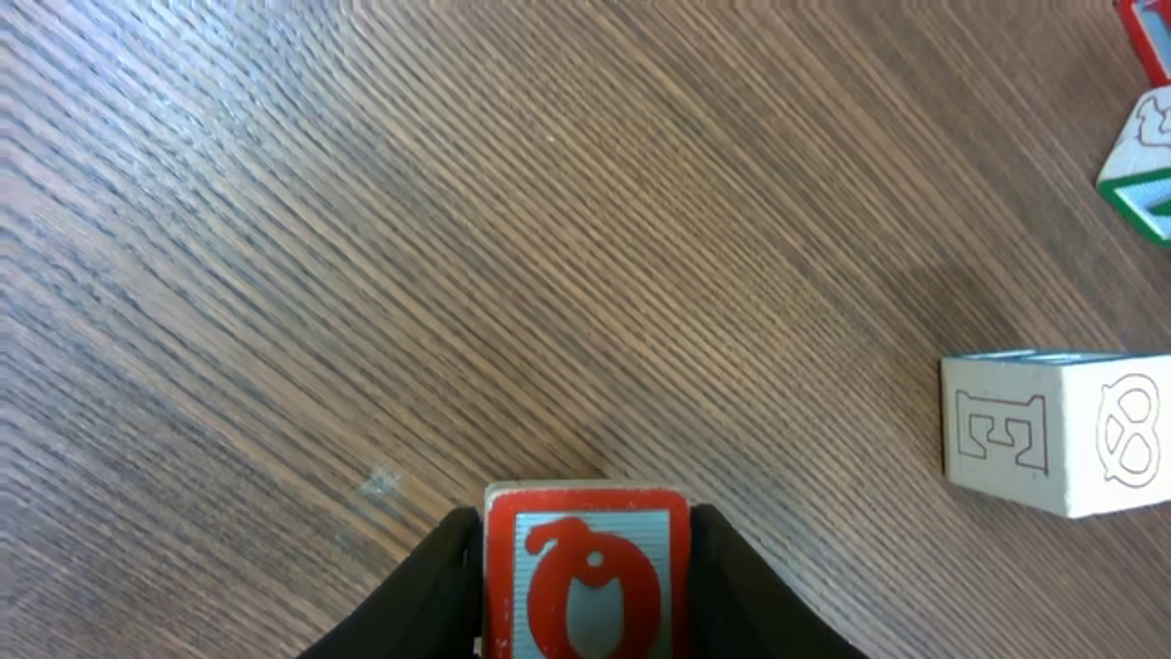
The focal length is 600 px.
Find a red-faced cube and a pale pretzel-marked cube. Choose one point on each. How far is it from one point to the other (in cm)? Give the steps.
Red-faced cube: at (588, 539), depth ≈ 8.0 cm
Pale pretzel-marked cube: at (1054, 414), depth ≈ 11.7 cm
Gap across the image ≈ 9.3 cm
Depth gap = 11.7 − 8.0 = 3.7 cm
Straight-line distance = √(gap across the image² + depth gap²) = √(9.3² + 3.7²) = 10.0 cm
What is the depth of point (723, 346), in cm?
13.0
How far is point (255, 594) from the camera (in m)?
0.106
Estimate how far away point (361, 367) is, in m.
0.110
